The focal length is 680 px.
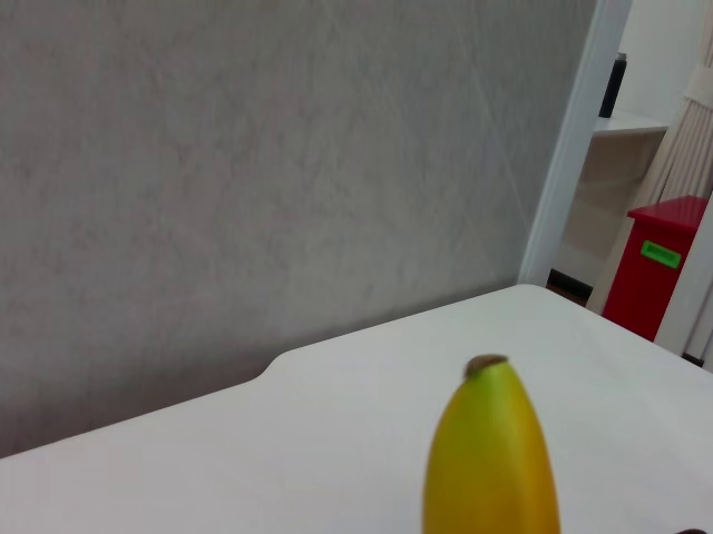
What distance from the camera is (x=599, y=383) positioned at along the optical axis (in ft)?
2.01

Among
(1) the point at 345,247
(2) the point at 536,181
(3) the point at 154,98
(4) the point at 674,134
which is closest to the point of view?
(3) the point at 154,98

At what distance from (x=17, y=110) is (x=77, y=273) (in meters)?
0.11

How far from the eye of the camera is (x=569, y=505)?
461 millimetres

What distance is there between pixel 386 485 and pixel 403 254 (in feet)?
0.80

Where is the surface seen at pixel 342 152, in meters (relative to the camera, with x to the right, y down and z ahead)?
(-0.005, -0.092, 0.530)

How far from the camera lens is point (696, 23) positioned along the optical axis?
1526 mm

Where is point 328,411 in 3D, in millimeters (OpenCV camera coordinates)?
(-16, 107, 515)

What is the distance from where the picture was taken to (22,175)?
39.7cm

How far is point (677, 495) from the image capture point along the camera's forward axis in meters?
0.48

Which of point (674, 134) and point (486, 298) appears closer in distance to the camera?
point (486, 298)

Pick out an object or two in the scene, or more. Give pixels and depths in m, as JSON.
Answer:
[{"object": "red cabinet", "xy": [657, 267], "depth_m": 1.355}]

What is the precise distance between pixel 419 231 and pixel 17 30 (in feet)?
1.24

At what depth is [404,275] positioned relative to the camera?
2.147 ft

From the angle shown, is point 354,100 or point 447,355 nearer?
point 354,100

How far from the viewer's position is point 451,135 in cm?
60.4

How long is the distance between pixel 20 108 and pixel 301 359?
0.949ft

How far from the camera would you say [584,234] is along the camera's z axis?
179.9 centimetres
